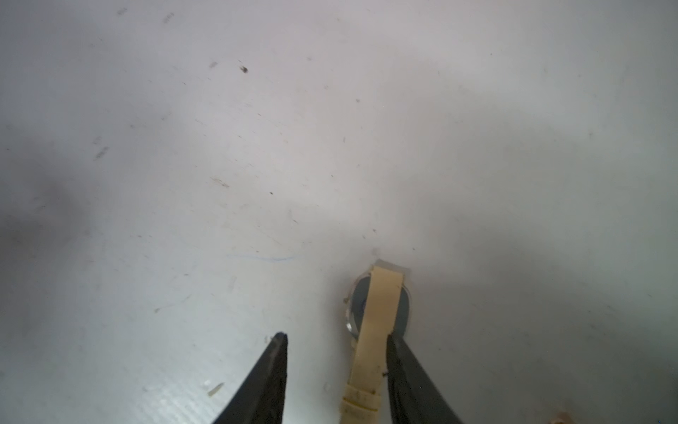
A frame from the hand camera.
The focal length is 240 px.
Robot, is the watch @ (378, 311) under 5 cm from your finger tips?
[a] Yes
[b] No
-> [a]
